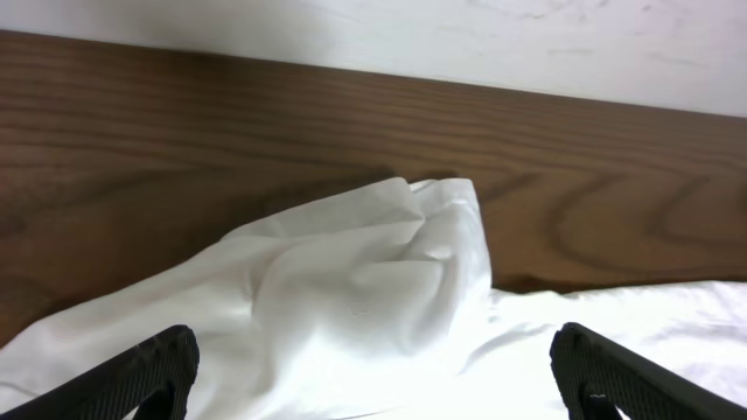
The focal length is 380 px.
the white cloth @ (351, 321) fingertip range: 0.064 m
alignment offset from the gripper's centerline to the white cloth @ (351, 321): 0.010 m left, 0.038 m down
